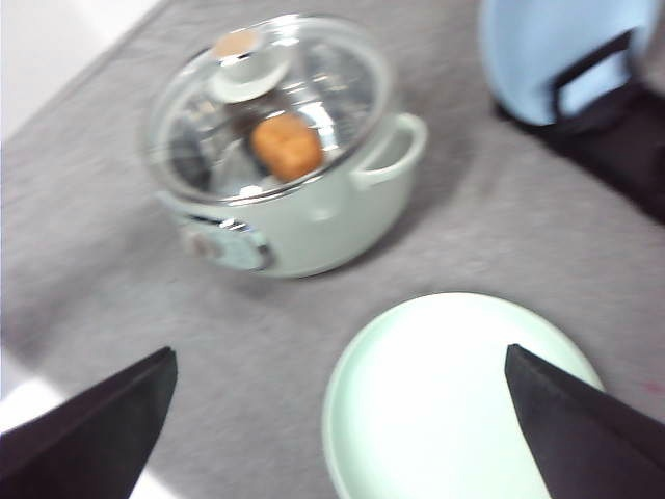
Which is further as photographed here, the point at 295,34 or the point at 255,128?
the point at 255,128

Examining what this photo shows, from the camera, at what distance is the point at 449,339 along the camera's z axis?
0.394 metres

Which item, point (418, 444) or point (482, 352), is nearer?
point (418, 444)

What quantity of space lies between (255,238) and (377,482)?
0.689ft

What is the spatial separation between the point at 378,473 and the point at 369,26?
1.961 feet

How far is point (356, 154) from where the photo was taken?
36.9 centimetres

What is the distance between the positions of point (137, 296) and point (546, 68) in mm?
488

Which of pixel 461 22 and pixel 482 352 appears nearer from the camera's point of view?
pixel 482 352

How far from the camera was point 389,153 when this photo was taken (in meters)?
0.390

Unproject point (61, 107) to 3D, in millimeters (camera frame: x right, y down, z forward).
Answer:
(-466, -234, 786)

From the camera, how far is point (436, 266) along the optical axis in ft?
1.455

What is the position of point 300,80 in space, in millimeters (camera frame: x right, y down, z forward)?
(-44, -180, 505)

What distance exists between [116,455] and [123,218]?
56.5cm

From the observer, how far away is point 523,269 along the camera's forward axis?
0.421m

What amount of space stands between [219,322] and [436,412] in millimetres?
228

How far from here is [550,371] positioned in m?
0.094

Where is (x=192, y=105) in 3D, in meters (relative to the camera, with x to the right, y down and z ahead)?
(-0.153, -0.146, 0.484)

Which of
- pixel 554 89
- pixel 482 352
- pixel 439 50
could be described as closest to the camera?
pixel 482 352

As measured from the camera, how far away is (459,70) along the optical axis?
0.588 metres

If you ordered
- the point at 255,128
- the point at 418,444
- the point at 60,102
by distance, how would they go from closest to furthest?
the point at 418,444, the point at 255,128, the point at 60,102

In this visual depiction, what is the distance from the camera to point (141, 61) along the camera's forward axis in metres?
0.804

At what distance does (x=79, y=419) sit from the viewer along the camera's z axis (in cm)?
7.8

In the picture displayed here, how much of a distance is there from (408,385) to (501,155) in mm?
265
